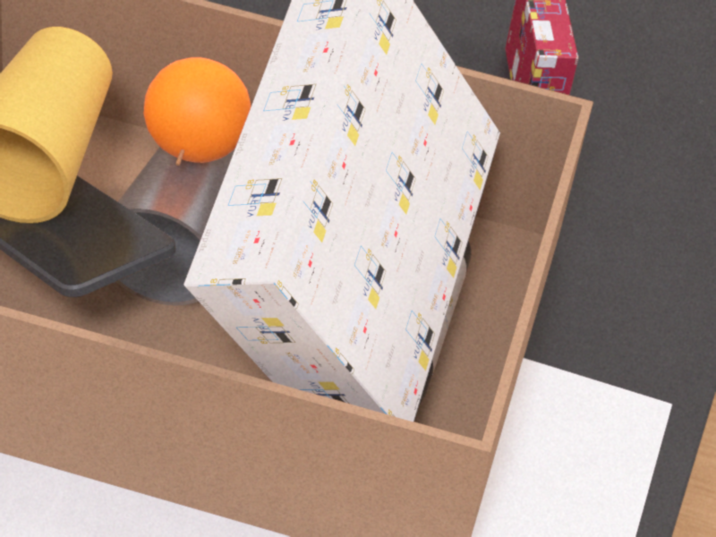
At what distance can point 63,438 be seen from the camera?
1.154 meters

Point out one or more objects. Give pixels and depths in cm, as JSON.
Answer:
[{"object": "phone", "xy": [86, 242], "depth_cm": 117.8}]

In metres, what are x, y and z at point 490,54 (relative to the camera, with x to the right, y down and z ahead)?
(0.097, -0.157, 1.486)

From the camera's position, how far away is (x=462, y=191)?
120.0 cm

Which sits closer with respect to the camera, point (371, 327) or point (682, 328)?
point (371, 327)

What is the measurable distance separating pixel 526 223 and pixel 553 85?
11.0 centimetres

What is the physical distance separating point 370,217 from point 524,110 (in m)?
0.213

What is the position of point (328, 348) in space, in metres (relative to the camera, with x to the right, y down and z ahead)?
(-0.015, 0.042, 1.072)

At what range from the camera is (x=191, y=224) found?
121.8cm

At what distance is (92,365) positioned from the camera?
110.3 centimetres

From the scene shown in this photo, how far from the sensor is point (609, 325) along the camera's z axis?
51.48 inches

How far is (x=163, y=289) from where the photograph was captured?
4.180 feet

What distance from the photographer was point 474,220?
4.446 ft

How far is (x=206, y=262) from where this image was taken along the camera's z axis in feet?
3.477

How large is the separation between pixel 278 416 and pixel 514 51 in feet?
1.523

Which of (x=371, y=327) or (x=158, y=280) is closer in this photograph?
(x=371, y=327)

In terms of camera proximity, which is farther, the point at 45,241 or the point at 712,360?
the point at 712,360

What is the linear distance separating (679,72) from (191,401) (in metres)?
0.558
